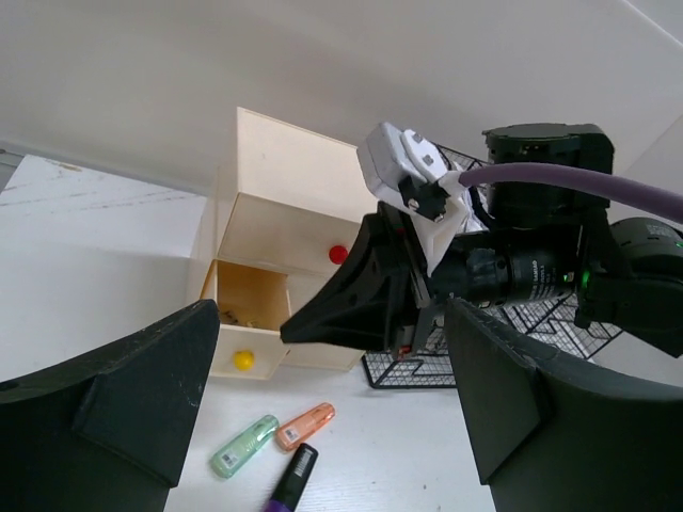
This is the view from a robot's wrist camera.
**How far does point (190, 338) lie from the point of view of this shot?**
0.124 m.

**Which is farther from the spot the photo was taken from, point (588, 57) or point (104, 444)?**
Point (588, 57).

**Assess if point (421, 200) is at a larger distance from the camera than point (660, 143). Return a boolean.**
False

**Which one is deeper in the image, point (65, 384) or point (301, 420)?**
Point (301, 420).

**how far away is point (190, 338) from point (65, 384)**
0.049 m.

**If you stretched a string from point (421, 200) straight to point (301, 420), how long would it be?**
0.354 m.

